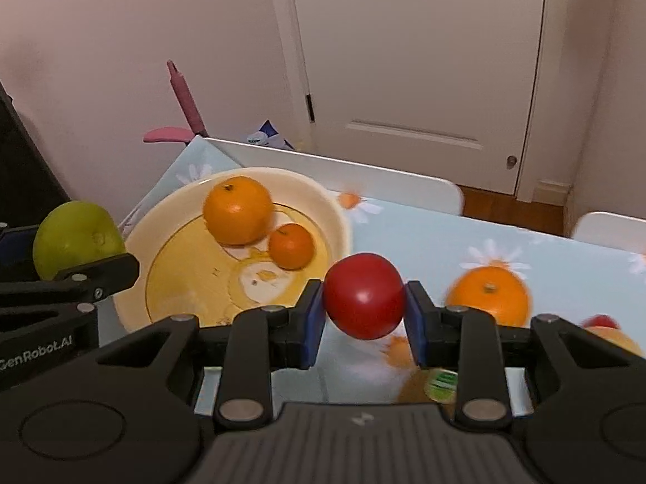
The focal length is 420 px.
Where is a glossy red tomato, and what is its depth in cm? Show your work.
Position in the image: (363, 295)
Opposite edges: (363, 253), (363, 339)
Size in the image = 339 − 253 = 86 px
Physical size ≈ 2.9 cm
Distance = focal length × physical size ÷ size in the image = 420 × 2.9 ÷ 86 = 14.2 cm
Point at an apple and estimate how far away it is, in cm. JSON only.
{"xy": [79, 233], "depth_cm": 17.1}
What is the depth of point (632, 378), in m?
0.056
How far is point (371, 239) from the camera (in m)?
0.353
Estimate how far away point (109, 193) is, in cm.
81.1
